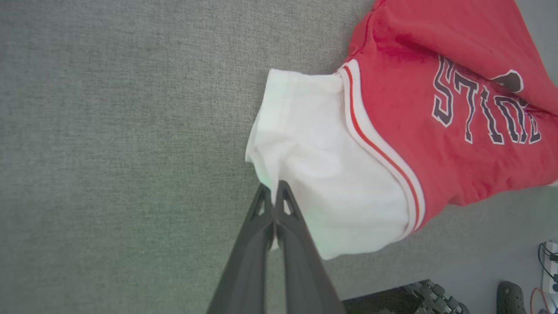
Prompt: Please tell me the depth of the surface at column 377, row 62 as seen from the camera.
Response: approx. 15.4 centimeters

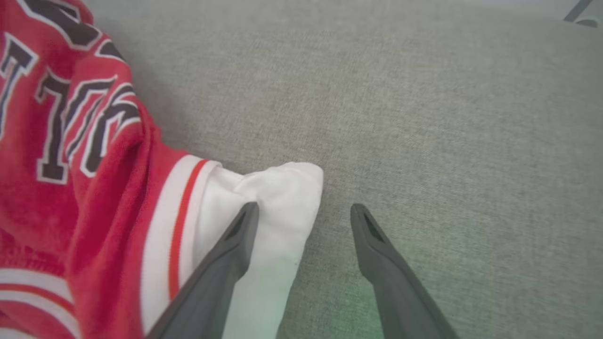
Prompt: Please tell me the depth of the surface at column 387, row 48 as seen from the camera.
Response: approx. 17.1 centimeters

